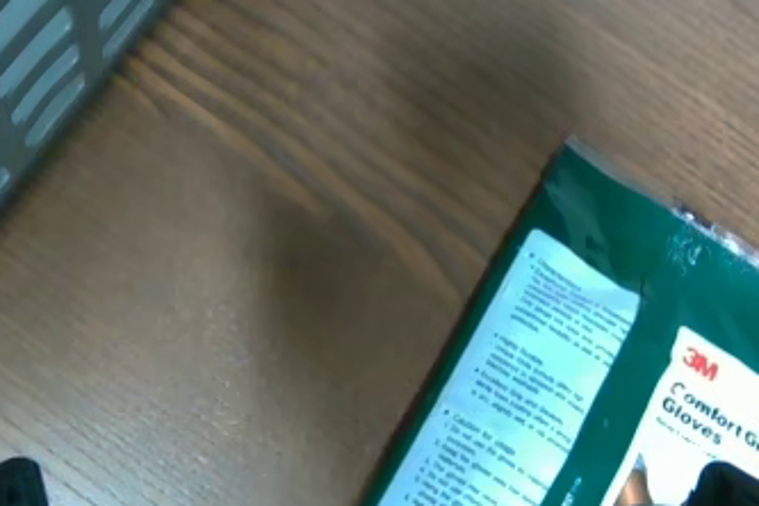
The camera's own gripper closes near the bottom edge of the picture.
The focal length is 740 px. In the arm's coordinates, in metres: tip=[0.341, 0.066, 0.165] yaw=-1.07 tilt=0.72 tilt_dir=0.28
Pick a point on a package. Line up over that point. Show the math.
Package: pixel (634, 365)
Going straight down, the gripper lands at: (263, 454)
Gap right in the image ~ 0.137 m
Gap up in the image ~ 0.033 m
Image right, in the arm's axes = (cos(yaw), sin(yaw)) = (cos(-1.07), sin(-1.07)) = (0.480, -0.877)
Image up, in the arm's axes = (-sin(yaw), cos(yaw)) = (0.877, 0.480)
Move = gap right * image right + gap up * image up = 0.137 * (0.480, -0.877) + 0.033 * (0.877, 0.480) = (0.095, -0.104) m
Target = tip + move = (0.341, 0.066) + (0.095, -0.104) = (0.436, -0.038) m
Length of the move = sqrt(0.095**2 + (-0.104)**2) = 0.141 m
Lined up before the move (within 0.02 m)? 0.141 >= 0.02, so no
